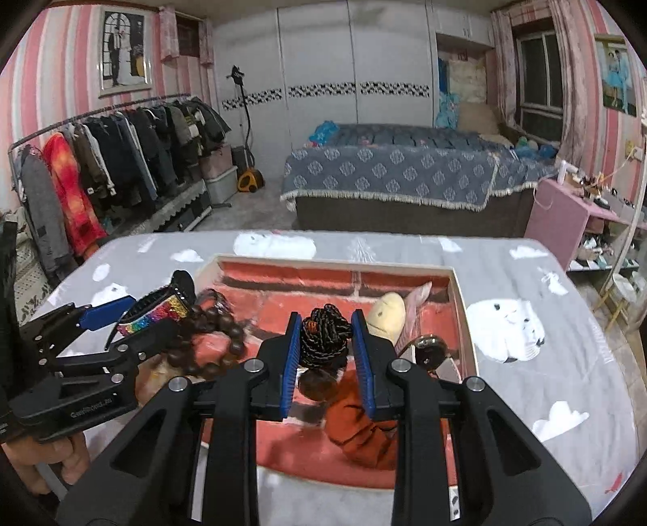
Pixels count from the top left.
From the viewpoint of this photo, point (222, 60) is 8.1 ft away.
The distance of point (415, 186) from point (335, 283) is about 3.9 ft.
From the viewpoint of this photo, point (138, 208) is 4.9 ft away.
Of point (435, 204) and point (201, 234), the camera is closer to point (201, 234).
